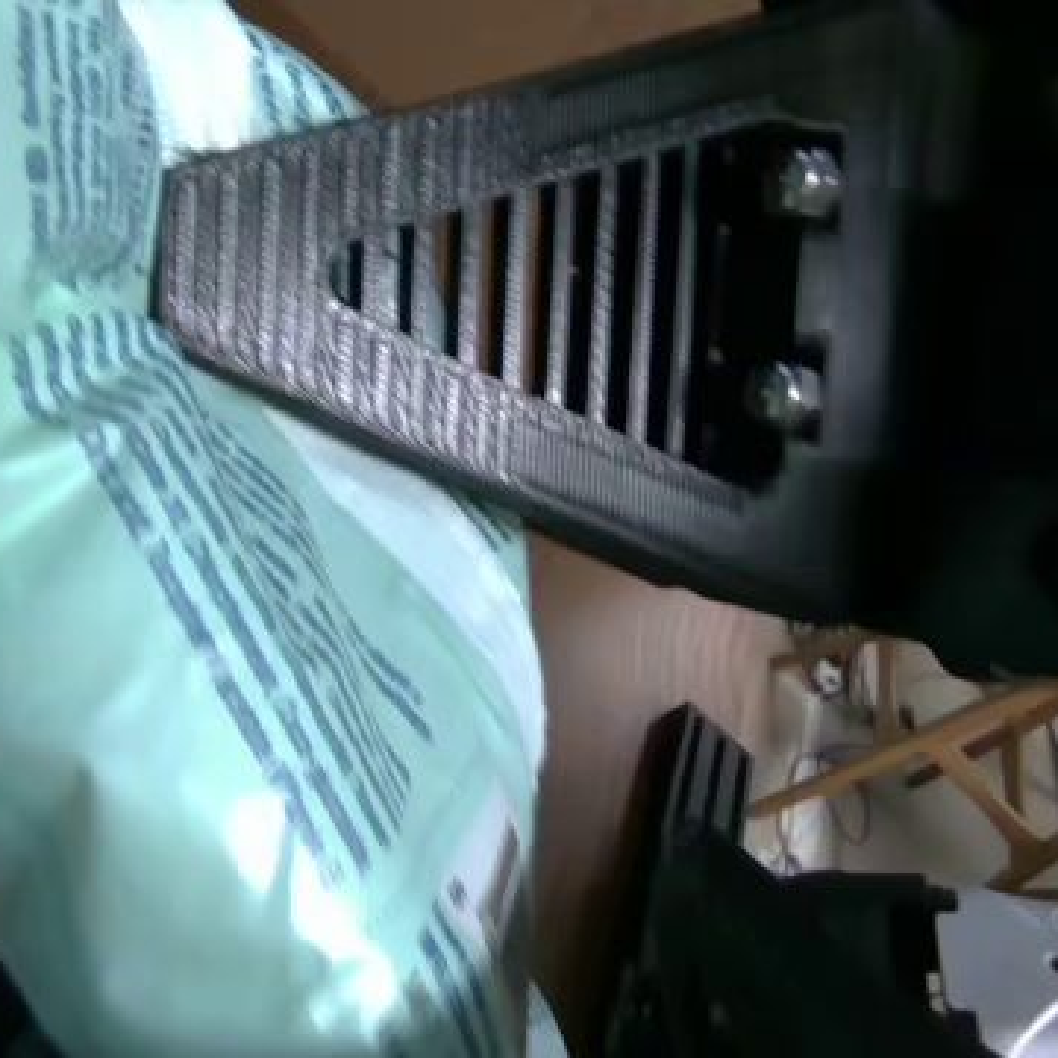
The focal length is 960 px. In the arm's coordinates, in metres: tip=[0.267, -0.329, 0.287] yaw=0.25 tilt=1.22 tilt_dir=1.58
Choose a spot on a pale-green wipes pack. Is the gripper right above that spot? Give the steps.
Pale-green wipes pack: pixel (148, 630)
Where the gripper would land: (423, 868)
Gap right in the image: about -0.039 m
Gap up in the image: about -0.002 m
Image right, in the arm's axes = (cos(yaw), sin(yaw)) = (cos(0.25), sin(0.25)) = (0.969, 0.247)
Image up, in the arm's axes = (-sin(yaw), cos(yaw)) = (-0.247, 0.969)
Move = gap right * image right + gap up * image up = -0.039 * (0.969, 0.247) + (-0.002) * (-0.247, 0.969) = (-0.037, -0.012) m
Target = tip + move = (0.267, -0.329) + (-0.037, -0.012) = (0.230, -0.341) m
Length of the move = sqrt((-0.037)^2 + (-0.012)^2) = 0.039 m
Lined up (within 0.02 m)? 0.039 >= 0.02, so no
